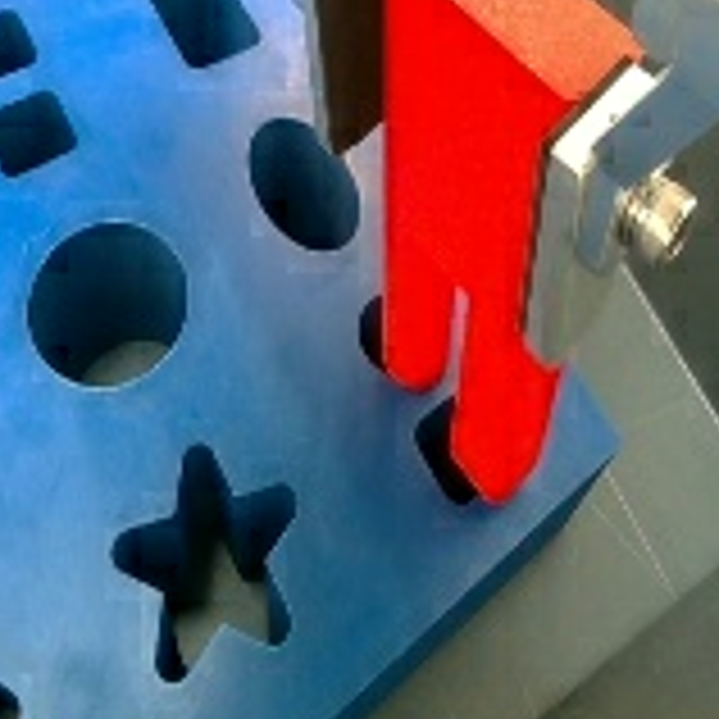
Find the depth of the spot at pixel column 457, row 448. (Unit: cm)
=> Roughly 18.1 cm.
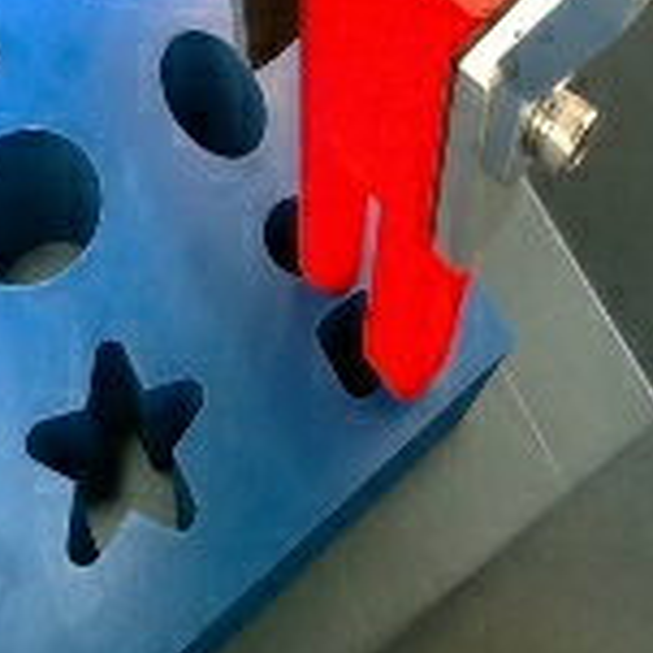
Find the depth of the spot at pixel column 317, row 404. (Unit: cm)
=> Roughly 19.4 cm.
